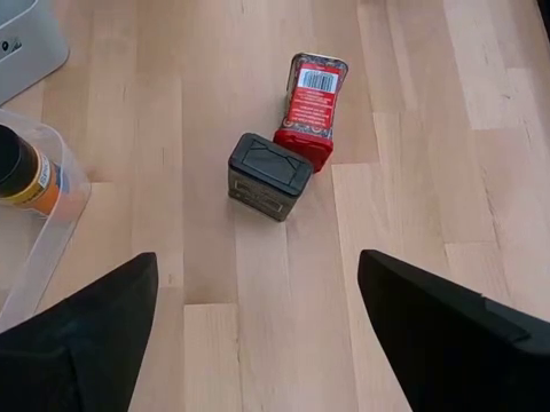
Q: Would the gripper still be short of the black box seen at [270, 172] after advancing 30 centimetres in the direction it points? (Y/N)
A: N.
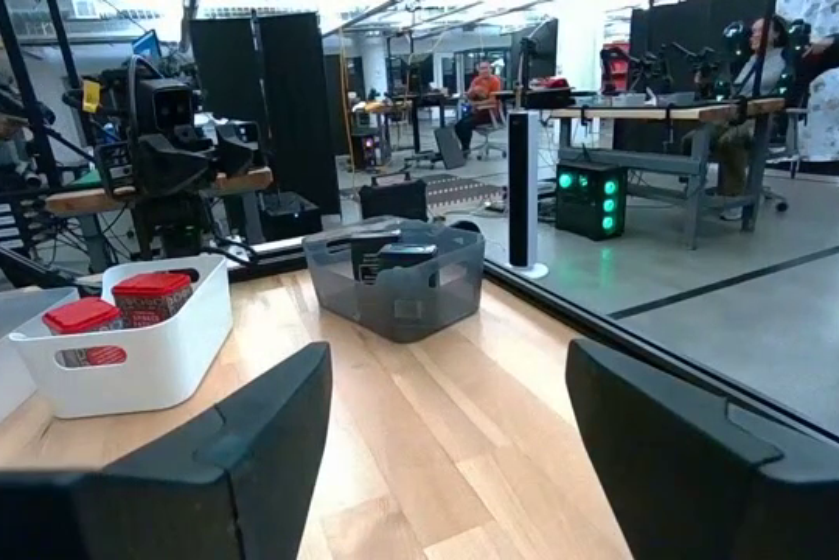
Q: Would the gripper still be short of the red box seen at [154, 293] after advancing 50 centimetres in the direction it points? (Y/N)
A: N.
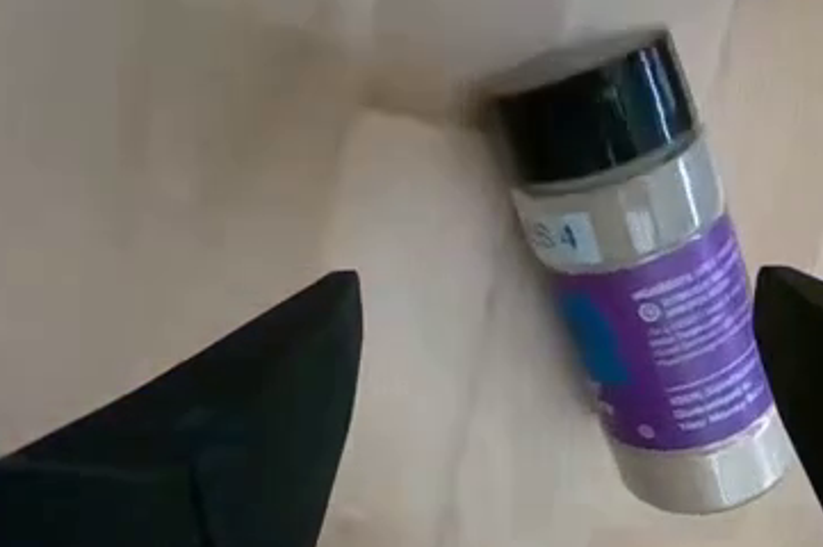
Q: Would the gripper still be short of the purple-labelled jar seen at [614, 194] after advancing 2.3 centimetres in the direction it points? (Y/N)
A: Y.
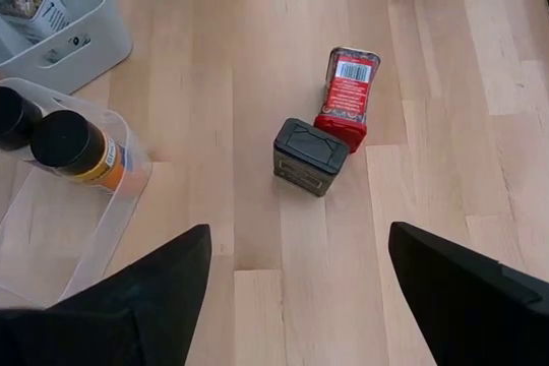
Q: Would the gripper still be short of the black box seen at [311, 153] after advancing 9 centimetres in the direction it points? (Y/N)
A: Y.
